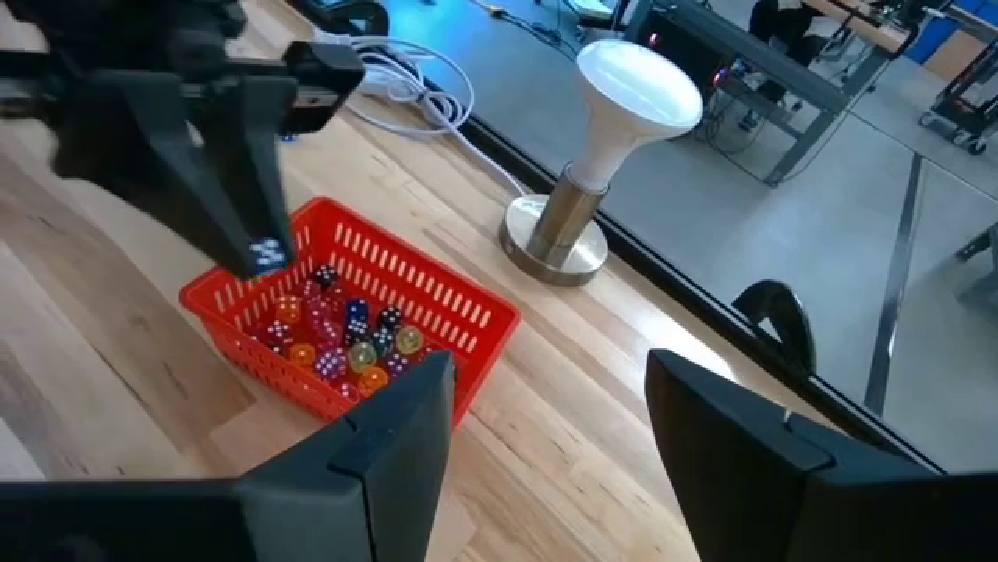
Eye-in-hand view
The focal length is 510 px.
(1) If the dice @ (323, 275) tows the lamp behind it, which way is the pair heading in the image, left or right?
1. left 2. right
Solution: 1
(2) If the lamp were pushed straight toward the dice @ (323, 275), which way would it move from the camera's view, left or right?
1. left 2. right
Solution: 1
